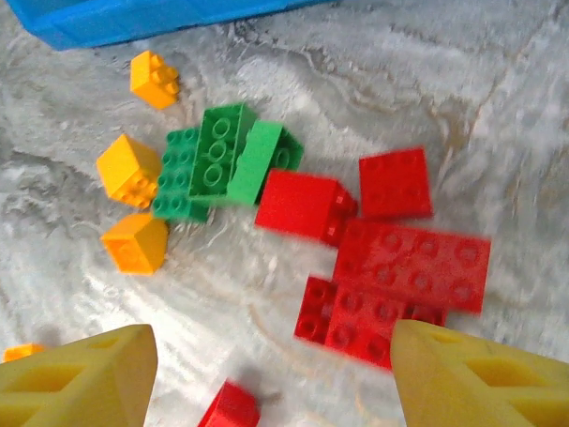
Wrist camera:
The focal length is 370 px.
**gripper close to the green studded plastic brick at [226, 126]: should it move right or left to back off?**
Right

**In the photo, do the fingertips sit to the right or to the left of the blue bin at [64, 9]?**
Right

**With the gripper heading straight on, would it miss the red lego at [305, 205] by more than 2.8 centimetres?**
No

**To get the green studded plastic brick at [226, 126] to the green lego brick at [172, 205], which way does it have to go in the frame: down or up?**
Down

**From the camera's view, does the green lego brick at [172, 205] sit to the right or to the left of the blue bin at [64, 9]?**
Right

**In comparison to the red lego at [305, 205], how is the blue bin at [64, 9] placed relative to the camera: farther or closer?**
Farther

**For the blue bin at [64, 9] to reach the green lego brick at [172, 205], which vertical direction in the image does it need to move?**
Down

